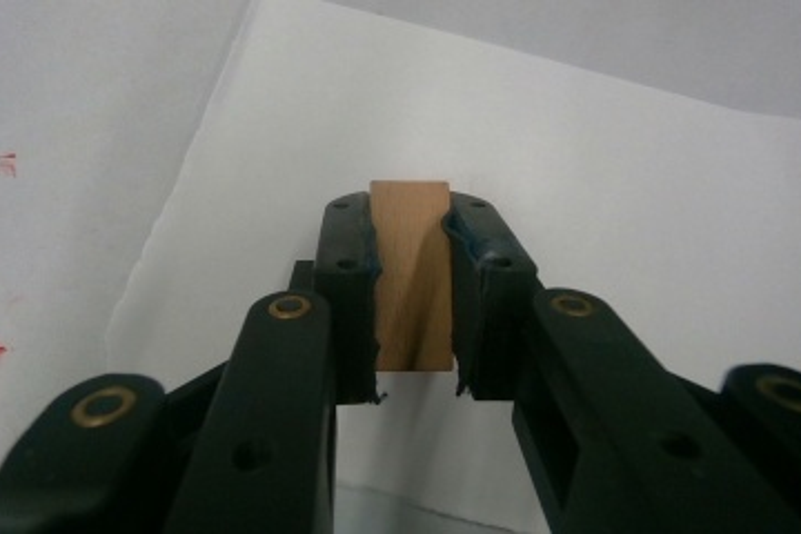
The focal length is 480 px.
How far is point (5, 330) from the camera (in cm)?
11.1
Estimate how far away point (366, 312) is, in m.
0.081
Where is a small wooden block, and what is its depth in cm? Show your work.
Pixel: (408, 203)
Edges: (409, 182), (414, 369)
Size in the image = √((414 - 409)² + (369 - 182)²) = 187 px
True size ≈ 3.9 cm
Distance from the camera = focal length × true size / size in the image = 480 × 3.9 / 187 = 10.0 cm
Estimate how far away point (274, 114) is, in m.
0.117
